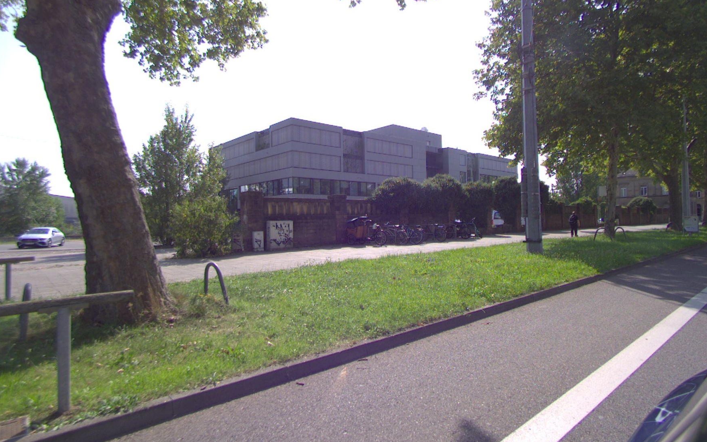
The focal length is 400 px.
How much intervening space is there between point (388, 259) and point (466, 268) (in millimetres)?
2952

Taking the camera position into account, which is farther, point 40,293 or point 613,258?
point 613,258

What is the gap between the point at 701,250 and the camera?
606 inches

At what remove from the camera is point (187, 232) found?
14964 millimetres

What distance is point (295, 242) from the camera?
704 inches

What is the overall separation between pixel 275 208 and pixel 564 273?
39.4 ft

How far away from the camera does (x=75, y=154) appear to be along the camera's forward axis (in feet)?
15.7

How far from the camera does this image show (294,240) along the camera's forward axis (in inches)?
706

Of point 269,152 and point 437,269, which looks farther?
point 269,152

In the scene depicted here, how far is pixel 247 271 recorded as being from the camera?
9.87 metres

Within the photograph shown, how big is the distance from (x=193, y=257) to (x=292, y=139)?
46.8 m

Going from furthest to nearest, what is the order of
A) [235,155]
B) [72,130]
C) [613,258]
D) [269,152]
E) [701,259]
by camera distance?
1. [235,155]
2. [269,152]
3. [701,259]
4. [613,258]
5. [72,130]

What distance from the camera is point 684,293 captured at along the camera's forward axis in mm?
7325

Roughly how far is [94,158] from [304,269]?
551 centimetres

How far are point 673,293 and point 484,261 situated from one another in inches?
156

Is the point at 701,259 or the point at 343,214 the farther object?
the point at 343,214

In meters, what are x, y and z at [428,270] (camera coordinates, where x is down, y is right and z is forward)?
(1.11, 1.74, 9.38)

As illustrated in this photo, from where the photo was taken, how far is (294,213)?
59.4 ft

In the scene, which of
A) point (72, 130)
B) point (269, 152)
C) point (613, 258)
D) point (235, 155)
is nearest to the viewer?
point (72, 130)

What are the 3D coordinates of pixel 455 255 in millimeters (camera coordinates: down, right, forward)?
(1047, 3227, 12782)

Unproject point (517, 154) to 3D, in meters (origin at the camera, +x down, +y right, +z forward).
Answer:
(-3.30, 8.44, 20.64)

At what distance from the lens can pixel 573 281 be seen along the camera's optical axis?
322 inches

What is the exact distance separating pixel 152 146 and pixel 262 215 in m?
15.3
